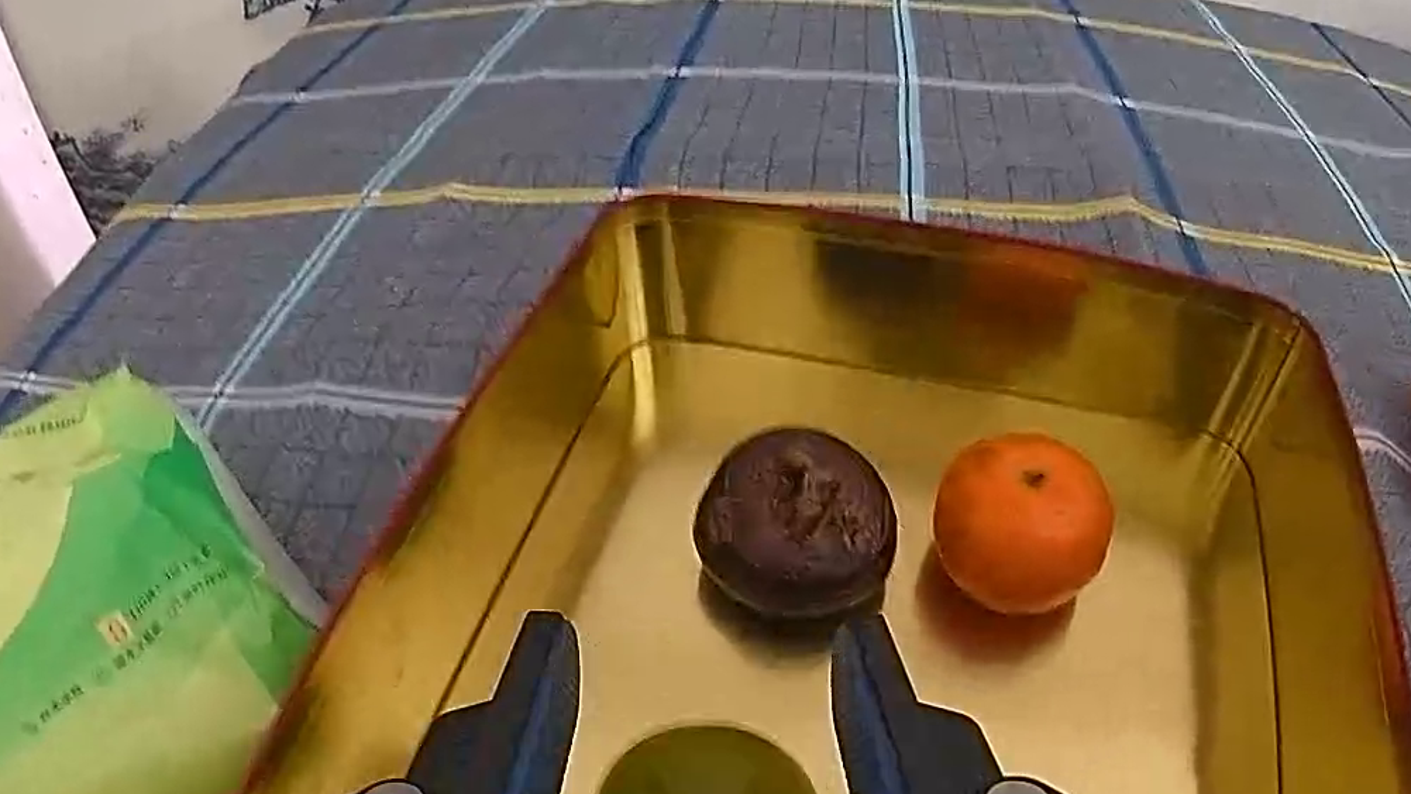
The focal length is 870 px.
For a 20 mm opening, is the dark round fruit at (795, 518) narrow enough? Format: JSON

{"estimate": false}

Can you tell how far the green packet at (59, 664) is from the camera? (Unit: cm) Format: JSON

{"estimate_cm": 11.6}

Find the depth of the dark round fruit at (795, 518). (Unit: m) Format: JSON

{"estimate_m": 0.169}

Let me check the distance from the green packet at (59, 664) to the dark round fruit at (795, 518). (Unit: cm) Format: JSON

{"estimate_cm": 14.3}

